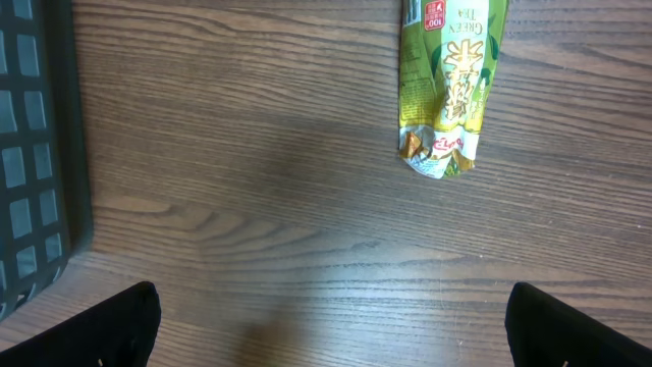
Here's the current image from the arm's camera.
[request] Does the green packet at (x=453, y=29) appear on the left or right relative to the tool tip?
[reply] right
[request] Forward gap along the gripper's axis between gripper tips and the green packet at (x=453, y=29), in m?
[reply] 0.135
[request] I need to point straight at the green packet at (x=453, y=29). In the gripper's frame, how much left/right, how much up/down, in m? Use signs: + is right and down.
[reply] 0.072, -0.070
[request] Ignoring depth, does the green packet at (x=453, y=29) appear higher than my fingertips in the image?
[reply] yes
